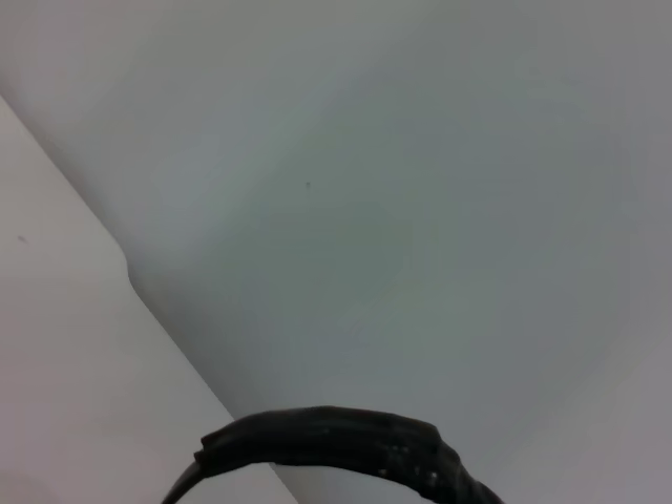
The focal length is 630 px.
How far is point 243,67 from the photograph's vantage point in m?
0.525

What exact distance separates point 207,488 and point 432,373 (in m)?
0.167

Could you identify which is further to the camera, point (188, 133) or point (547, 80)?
point (188, 133)

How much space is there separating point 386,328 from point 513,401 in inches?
3.93

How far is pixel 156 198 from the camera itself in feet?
1.800

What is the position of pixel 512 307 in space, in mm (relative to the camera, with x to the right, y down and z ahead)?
(114, 36, 429)

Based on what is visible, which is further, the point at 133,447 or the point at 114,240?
the point at 114,240

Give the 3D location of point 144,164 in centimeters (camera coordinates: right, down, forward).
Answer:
(-17.3, -7.8, 55.7)

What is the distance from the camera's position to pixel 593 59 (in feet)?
1.379

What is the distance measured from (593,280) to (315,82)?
0.252m

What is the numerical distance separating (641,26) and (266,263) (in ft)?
1.012

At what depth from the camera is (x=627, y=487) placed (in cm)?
39.6

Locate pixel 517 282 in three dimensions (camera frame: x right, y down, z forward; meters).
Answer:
(0.117, 0.020, 0.429)

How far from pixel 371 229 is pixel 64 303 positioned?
0.218 meters

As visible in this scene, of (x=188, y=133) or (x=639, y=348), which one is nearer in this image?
(x=639, y=348)

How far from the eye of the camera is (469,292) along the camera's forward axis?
0.440 meters

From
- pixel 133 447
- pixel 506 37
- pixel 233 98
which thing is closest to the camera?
pixel 133 447

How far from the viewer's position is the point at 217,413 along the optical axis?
0.455 m

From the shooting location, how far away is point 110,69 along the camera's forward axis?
1.902 feet

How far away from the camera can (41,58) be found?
61.4 centimetres

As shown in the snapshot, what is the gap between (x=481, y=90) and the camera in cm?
44.7

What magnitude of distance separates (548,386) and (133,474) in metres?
0.260

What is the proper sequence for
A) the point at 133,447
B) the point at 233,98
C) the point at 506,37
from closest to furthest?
the point at 133,447 → the point at 506,37 → the point at 233,98
